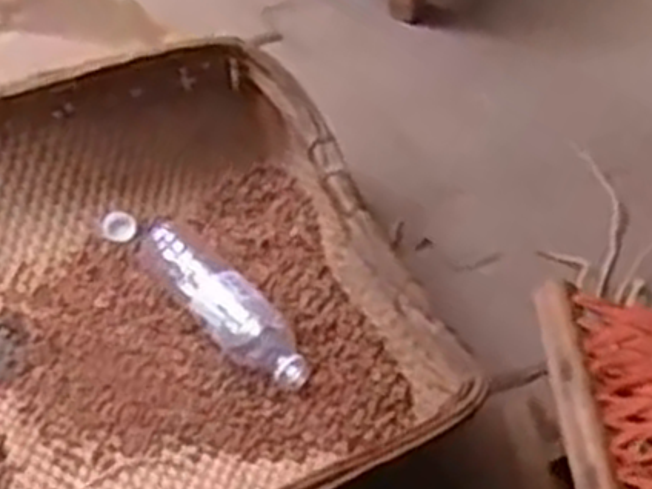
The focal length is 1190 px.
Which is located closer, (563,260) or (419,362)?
(419,362)

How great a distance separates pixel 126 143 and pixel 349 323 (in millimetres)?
327

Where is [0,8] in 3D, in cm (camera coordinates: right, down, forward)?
(-43.8, -32.0, 164.4)

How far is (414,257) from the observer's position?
1268 millimetres

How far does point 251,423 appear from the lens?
1097mm

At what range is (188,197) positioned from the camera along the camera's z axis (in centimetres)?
130.7

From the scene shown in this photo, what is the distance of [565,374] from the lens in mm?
925

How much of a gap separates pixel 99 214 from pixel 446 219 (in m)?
0.379

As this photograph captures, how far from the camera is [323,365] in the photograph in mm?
1130

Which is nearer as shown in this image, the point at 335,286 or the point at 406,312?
the point at 406,312

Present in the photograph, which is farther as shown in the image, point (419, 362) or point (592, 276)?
point (592, 276)

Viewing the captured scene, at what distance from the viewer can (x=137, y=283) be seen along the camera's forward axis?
122.2 cm

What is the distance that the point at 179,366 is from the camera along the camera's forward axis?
1146mm

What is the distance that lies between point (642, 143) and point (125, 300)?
0.652 meters

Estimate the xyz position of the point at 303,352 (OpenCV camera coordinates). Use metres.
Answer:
(-0.021, 0.104, 1.141)

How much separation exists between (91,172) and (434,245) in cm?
37.6

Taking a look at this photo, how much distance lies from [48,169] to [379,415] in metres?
0.458

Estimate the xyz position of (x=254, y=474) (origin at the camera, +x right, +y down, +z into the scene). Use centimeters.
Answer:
(-6.3, 20.4, 105.9)

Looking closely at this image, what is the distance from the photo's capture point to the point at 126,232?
4.258 ft

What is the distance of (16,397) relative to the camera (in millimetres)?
1138

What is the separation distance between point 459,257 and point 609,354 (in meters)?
0.366
